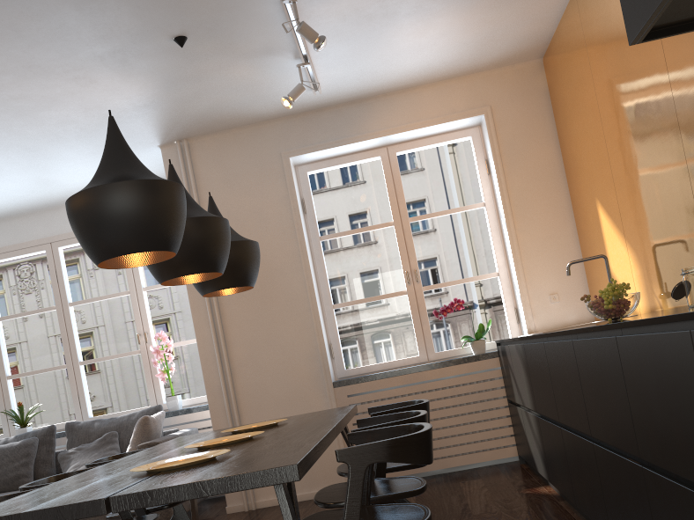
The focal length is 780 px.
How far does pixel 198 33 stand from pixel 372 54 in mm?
1226

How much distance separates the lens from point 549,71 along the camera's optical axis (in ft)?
18.5

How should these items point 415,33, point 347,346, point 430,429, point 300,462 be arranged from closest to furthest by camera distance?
point 300,462, point 430,429, point 415,33, point 347,346

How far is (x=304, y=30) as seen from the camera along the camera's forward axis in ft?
13.2

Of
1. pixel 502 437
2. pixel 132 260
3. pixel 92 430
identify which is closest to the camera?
pixel 132 260

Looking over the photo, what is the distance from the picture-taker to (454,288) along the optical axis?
55.8 metres

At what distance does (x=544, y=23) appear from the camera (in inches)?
202

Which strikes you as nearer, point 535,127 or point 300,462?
point 300,462

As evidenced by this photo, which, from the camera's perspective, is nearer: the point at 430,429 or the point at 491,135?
the point at 430,429

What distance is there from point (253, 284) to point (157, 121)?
1892 millimetres

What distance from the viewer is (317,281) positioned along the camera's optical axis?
5.95 m

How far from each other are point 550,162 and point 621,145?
4.43 feet

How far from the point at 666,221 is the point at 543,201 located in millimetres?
1825

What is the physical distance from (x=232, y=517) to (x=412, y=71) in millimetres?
3336

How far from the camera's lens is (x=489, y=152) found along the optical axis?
5821mm

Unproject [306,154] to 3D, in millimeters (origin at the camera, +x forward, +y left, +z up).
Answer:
(5821, 303, 767)

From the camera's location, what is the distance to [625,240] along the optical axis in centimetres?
453

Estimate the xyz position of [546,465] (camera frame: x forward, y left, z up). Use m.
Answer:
(4.22, -1.09, -1.13)

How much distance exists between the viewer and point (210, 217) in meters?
3.30

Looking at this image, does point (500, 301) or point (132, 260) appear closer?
point (132, 260)

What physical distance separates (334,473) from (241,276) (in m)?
2.18

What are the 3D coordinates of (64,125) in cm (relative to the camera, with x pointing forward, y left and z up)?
(512, 184, 87)

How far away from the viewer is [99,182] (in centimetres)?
258
